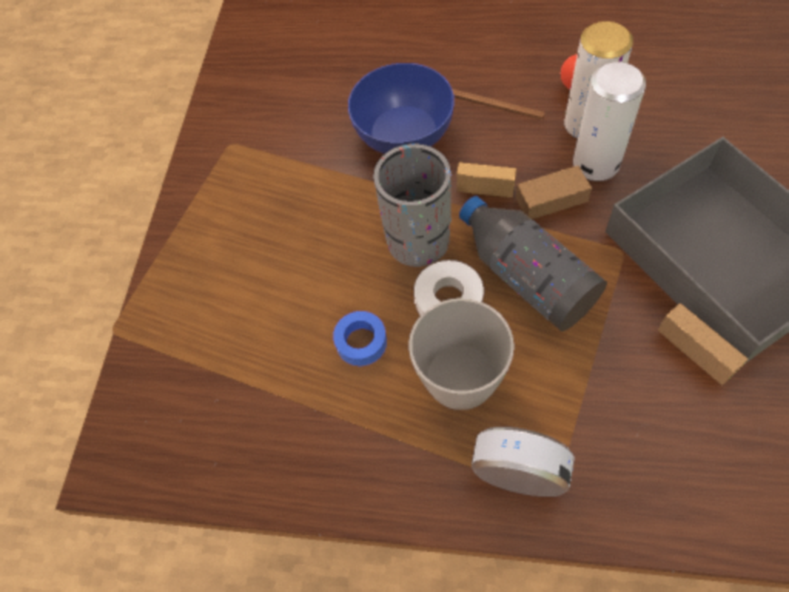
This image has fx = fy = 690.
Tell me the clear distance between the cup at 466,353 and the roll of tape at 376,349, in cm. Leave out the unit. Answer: 4.4
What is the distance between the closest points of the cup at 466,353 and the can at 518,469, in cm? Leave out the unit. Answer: 3.0
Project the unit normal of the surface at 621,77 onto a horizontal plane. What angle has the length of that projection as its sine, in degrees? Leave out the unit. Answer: 0
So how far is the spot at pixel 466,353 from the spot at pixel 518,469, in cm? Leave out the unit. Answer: 16.1
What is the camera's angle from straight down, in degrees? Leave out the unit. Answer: 29
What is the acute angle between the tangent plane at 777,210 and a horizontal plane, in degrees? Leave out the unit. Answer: 90
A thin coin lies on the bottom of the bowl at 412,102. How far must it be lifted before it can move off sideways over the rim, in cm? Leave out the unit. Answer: 4.9
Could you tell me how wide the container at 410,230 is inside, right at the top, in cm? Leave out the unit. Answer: 6.6
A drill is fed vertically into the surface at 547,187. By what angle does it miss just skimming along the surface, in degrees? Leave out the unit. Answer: 90
